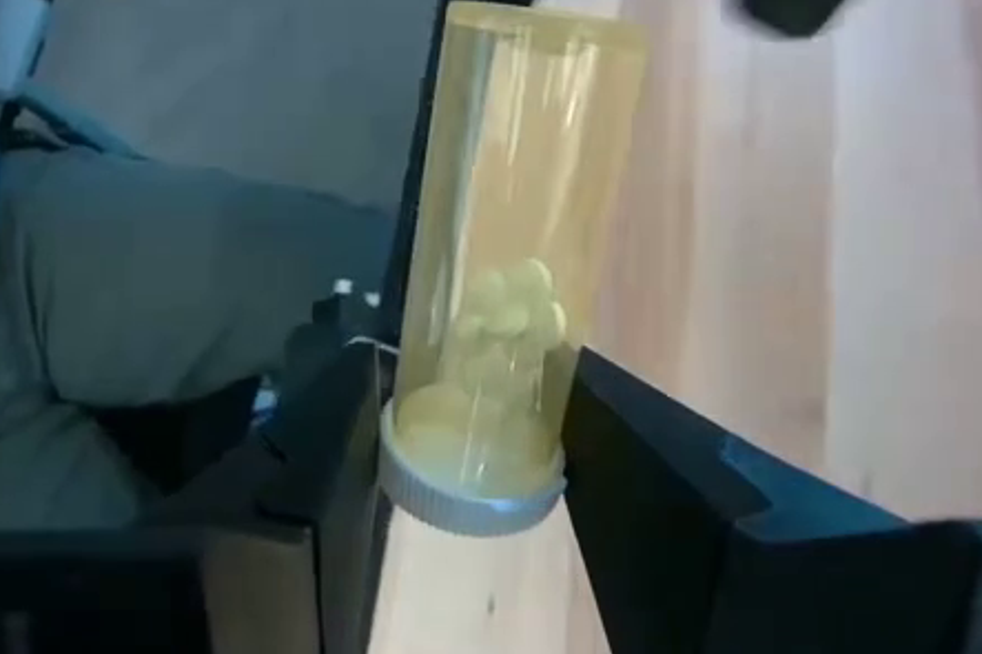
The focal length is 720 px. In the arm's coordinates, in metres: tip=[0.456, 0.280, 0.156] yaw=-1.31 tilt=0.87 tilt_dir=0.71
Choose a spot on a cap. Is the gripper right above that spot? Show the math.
Cap: at (475, 446)
Where the gripper would land: (483, 383)
Offset right in the picture ≈ 0.004 m
Offset up in the picture ≈ -0.011 m
Picture right, in the arm's axes = (cos(yaw), sin(yaw)) = (cos(-1.31), sin(-1.31)) = (0.258, -0.966)
Picture up, in the arm's axes = (-sin(yaw), cos(yaw)) = (0.966, 0.258)
Move = offset right × picture right + offset up × picture up = 0.004 × (0.258, -0.966) + (-0.011) × (0.966, 0.258) = (-0.010, -0.007) m
Target = tip + move = (0.456, 0.280) + (-0.010, -0.007) = (0.446, 0.273) m
Length of the move = √((-0.010)² + (-0.007)²) = 0.012 m
Lined up (within 0.02 m)? 0.012 < 0.02, so yes
